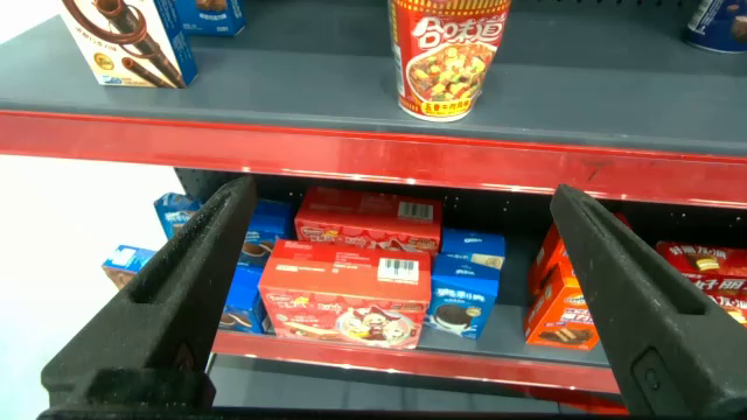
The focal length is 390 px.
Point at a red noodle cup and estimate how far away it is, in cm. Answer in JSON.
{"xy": [447, 30], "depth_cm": 27.1}
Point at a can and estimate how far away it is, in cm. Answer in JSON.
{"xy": [717, 27], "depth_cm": 40.9}
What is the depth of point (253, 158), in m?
0.341
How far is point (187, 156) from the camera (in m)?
0.352
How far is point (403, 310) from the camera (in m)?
0.521
